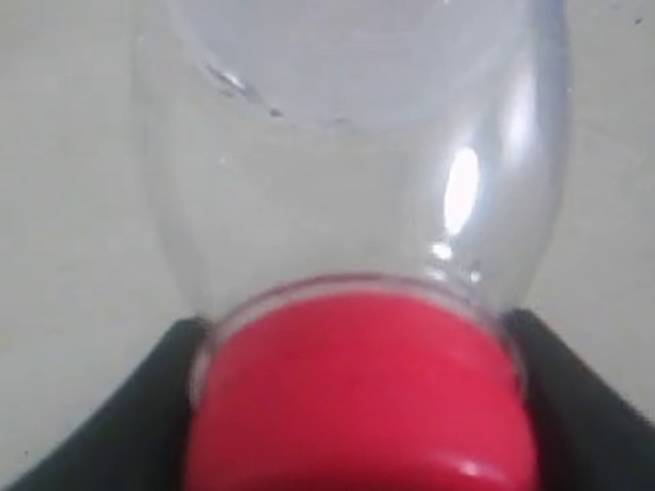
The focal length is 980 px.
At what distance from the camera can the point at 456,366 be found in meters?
0.092

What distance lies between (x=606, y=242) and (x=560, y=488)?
24.4 centimetres

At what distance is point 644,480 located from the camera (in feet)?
0.280

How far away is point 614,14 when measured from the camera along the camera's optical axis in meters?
0.326

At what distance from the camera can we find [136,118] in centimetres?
34.1

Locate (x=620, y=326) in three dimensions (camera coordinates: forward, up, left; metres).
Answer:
(0.321, -0.026, -0.095)

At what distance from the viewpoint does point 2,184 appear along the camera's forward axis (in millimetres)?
345

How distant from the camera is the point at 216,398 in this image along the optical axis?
0.313 feet

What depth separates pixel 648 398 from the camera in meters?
0.318

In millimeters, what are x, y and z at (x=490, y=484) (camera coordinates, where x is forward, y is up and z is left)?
(88, -21, -14)

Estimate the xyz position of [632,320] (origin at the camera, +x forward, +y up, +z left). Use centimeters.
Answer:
(32.0, -2.4, -9.9)

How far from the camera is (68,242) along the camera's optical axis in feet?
1.120

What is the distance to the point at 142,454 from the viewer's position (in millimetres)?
91
